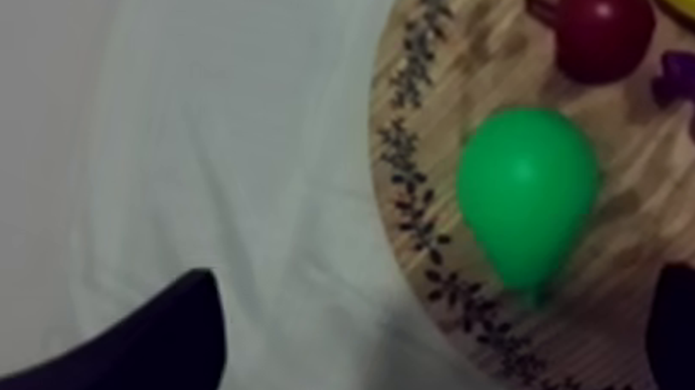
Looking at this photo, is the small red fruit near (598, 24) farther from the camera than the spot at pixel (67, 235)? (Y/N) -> N.
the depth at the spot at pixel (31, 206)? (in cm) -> 48.0 cm.
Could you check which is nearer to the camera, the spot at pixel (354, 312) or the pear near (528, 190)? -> The pear near (528, 190).
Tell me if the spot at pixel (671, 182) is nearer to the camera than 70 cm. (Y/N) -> Y.
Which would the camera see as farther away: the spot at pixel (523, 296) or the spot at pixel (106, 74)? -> The spot at pixel (106, 74).
